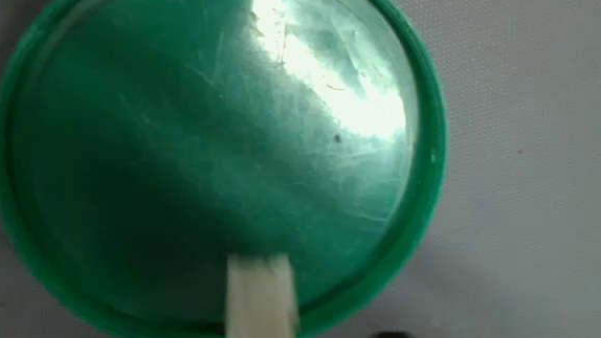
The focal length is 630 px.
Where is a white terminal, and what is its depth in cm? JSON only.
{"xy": [262, 316], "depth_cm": 11.8}
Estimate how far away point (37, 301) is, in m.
0.139
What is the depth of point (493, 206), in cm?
14.5
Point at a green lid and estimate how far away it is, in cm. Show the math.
Pixel: (141, 152)
Endpoints: (19, 44), (417, 243)
Span in pixels = √((417 − 19)² + (243 − 44)²) = 445 px
Physical span ≈ 9.0 cm
Distance = focal length × physical span ÷ span in pixels = 630 × 9.0 ÷ 445 = 12.7 cm
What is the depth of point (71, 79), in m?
0.121
